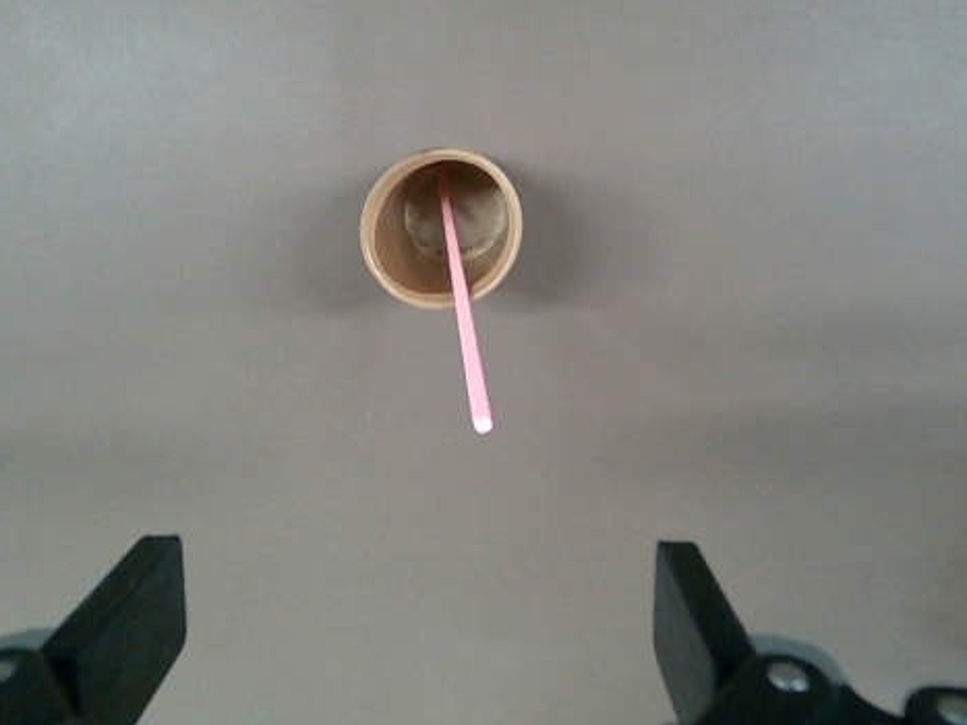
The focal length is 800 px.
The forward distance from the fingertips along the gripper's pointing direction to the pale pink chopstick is 20 centimetres.
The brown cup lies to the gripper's right.
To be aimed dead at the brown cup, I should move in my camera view up.
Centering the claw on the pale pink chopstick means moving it 1 centimetre right and 2 centimetres up.
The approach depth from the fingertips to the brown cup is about 36 centimetres.
